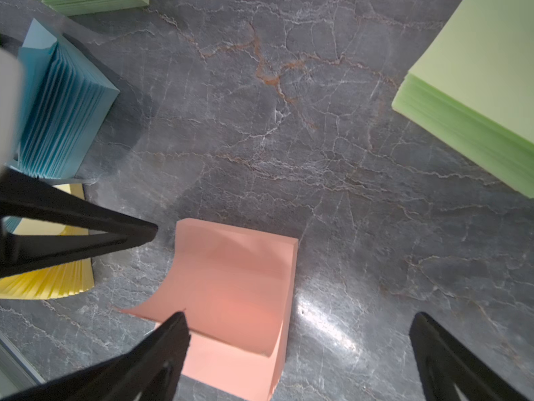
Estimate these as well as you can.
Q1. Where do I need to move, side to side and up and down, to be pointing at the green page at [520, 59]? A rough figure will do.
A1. Right 0.10m / up 0.09m.

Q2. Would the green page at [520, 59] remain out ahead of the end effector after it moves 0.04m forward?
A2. Yep.

